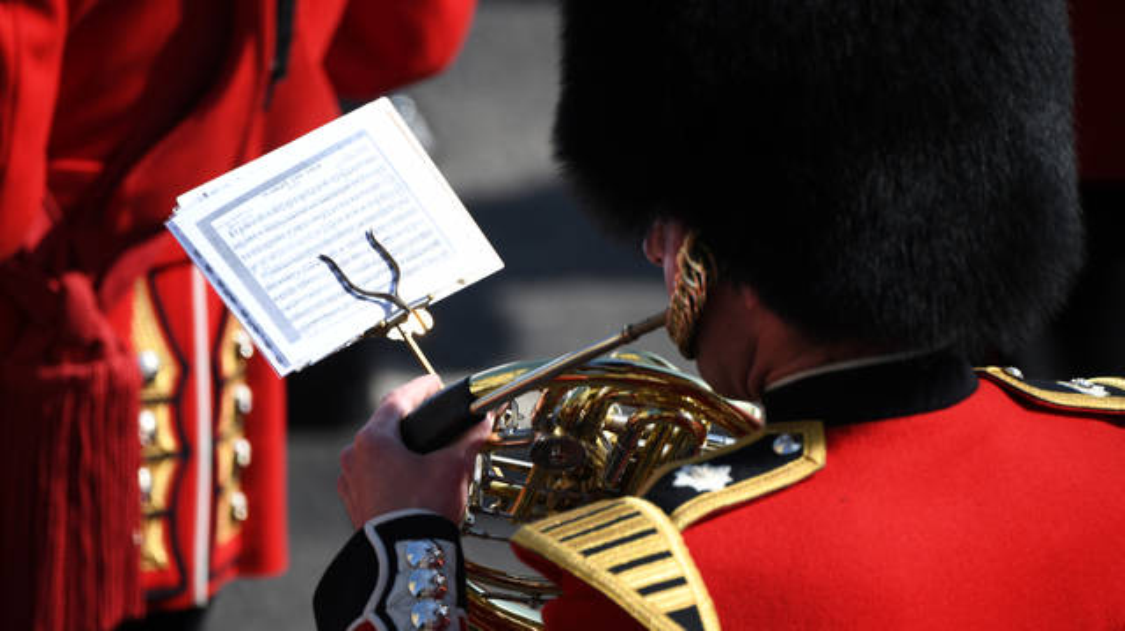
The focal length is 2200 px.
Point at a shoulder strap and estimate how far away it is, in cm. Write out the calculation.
Location: (739, 471)
Endpoints: (656, 503), (823, 438)
Size in pixels = √((823 - 656)² + (503 - 438)²) = 179 px
Real size ≈ 10.4 cm
Depth = focal length · real size / size in pixels = 2200 · 10.4 / 179 = 127.8 cm
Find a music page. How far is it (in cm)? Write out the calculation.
Location: (333, 222)
Endpoints: (195, 264), (463, 208)
Size in pixels = √((463 - 195)² + (264 - 208)²) = 274 px
Real size ≈ 17.5 cm
Depth = focal length · real size / size in pixels = 2200 · 17.5 / 274 = 140.5 cm
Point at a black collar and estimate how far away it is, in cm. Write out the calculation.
Location: (874, 391)
Endpoints: (765, 405), (974, 375)
Size in pixels = √((974 - 765)² + (405 - 375)²) = 211 px
Real size ≈ 12.4 cm
Depth = focal length · real size / size in pixels = 2200 · 12.4 / 211 = 129.3 cm
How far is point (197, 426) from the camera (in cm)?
203.7
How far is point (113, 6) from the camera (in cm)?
183.7
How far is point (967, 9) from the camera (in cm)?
126.0
